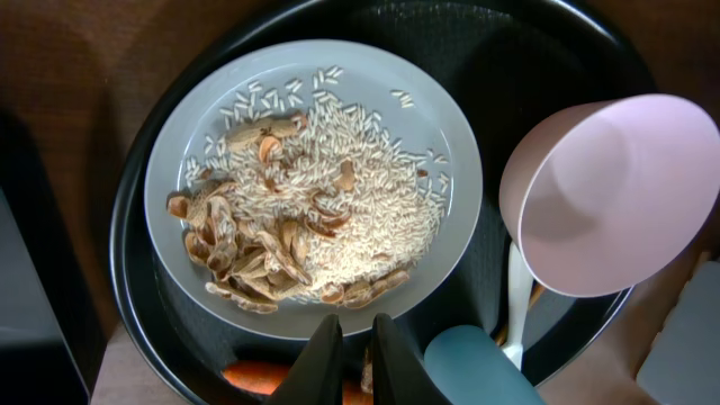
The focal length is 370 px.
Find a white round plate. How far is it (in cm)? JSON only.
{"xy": [431, 127], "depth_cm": 20.9}
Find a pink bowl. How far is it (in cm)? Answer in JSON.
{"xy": [611, 183], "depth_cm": 24.4}
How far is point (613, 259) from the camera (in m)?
0.23
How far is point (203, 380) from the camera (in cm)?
26.5
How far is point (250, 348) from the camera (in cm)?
26.9
